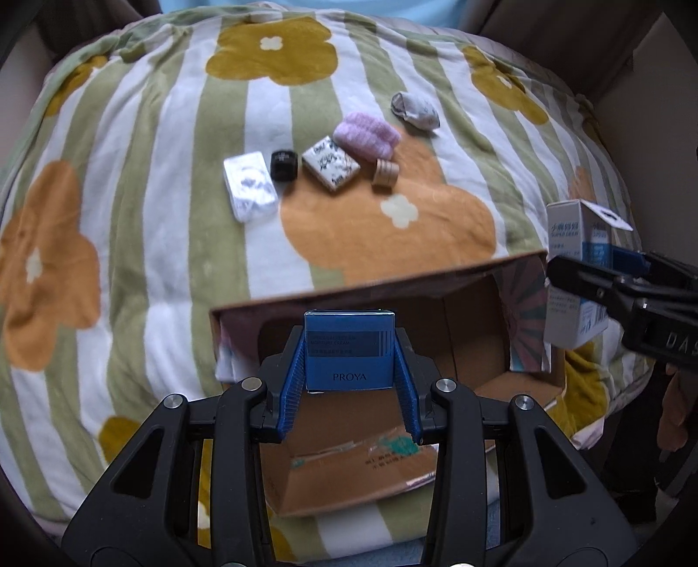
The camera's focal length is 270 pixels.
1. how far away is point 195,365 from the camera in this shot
Maybe 0.242 m.
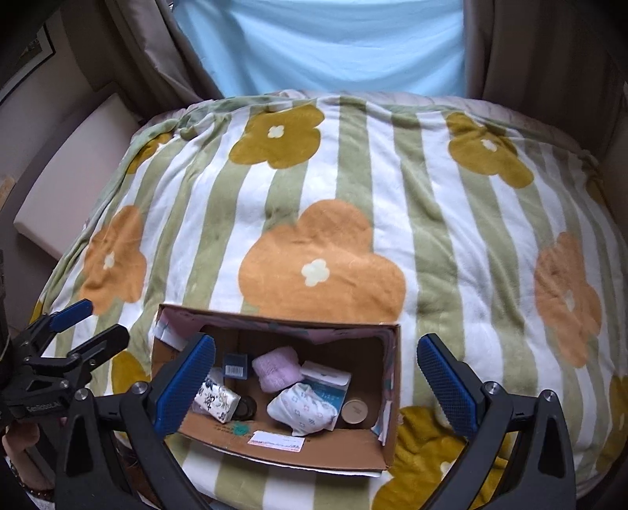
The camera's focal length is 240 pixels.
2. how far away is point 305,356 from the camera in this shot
Maybe 0.316 m.
